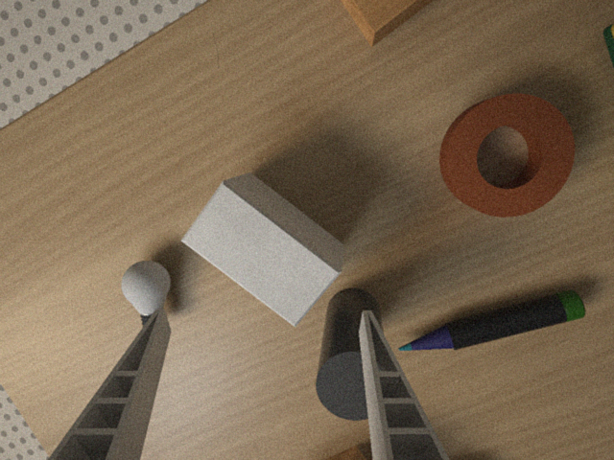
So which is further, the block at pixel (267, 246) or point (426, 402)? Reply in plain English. In this photo, of the block at pixel (267, 246) and point (426, 402), the more distant one is point (426, 402).
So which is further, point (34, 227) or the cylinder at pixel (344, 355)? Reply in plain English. In this photo, of point (34, 227) and the cylinder at pixel (344, 355), the more distant one is point (34, 227).
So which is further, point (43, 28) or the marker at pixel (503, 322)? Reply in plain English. In this photo, of point (43, 28) and the marker at pixel (503, 322), the more distant one is point (43, 28).
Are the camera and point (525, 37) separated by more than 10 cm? Yep.
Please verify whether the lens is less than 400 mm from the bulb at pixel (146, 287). Yep.
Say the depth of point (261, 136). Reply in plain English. Looking through the camera, point (261, 136) is about 24.3 cm away.
